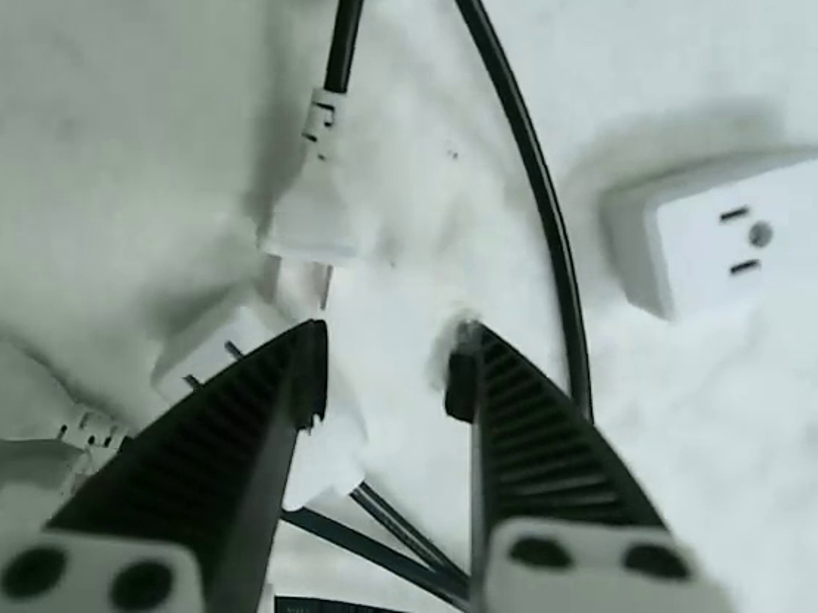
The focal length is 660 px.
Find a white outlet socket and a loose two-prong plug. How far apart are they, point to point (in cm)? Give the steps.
White outlet socket: at (712, 237), depth ≈ 14.3 cm
Loose two-prong plug: at (12, 394), depth ≈ 15.7 cm
Offset in the image plane ≈ 16.2 cm
Depth offset = 15.7 - 14.3 = 1.4 cm
Distance = √(offset in the image plane² + depth offset²) = √(16.2² + 1.4²) = 16.3 cm
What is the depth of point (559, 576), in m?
0.072
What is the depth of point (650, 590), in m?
0.070
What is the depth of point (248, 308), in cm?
14.6
